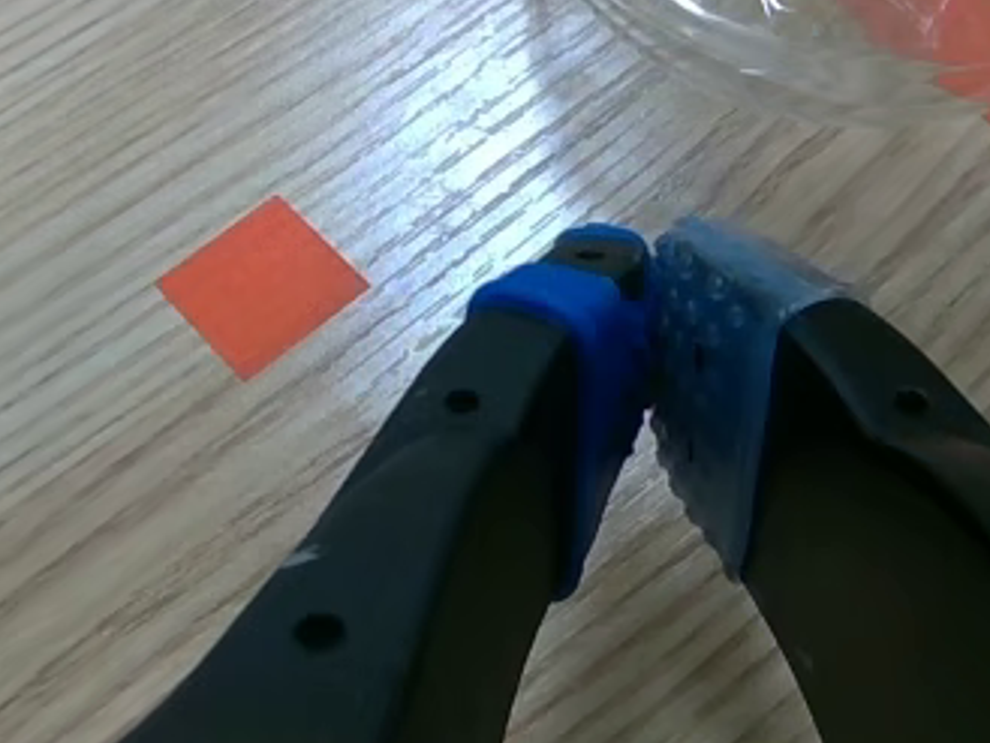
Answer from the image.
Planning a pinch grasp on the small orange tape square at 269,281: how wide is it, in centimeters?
2.0
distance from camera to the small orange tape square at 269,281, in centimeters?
15.4
